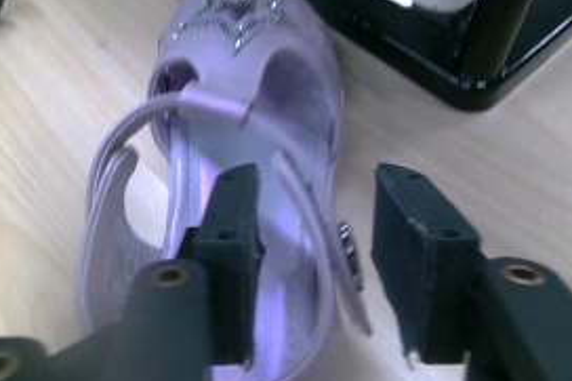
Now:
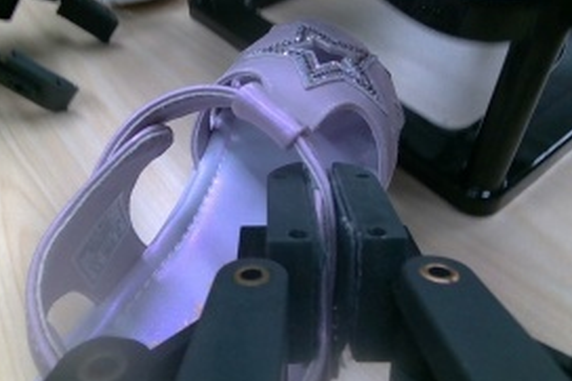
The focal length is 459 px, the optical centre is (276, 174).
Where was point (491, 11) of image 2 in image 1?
out of view
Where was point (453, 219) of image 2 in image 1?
[444, 117]
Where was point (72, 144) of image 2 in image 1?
[7, 59]
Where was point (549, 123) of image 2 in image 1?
[555, 0]
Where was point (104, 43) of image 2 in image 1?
out of view
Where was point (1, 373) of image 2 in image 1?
out of view
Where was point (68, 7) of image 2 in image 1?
out of view
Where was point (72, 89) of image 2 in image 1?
out of view
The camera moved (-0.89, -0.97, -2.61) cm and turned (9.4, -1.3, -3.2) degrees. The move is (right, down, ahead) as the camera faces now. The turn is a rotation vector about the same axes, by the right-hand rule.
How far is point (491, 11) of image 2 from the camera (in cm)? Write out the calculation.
In image 1: out of view, so can't triangulate
Depth ~ 14.4 cm
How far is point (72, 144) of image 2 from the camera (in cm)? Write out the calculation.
In image 1: (7, 59)
Lens distortion: small
With the camera's turn undone = (7, 59) rotated by (-9.4, 1.3, 3.2) degrees = (33, 124)
Parallax in x = 33 - 72 = -39 px
Pixels from centre = 33 - 276 = -243 px
Depth = (focal length * move right - pixels from centre * move ahead) / parallax = (459 * (-0.89) - (-243) * (-2.61)) / (-39) = (-408.51 - 634.23) / (-39) = -1042.74 / (-39) = 26.7 cm
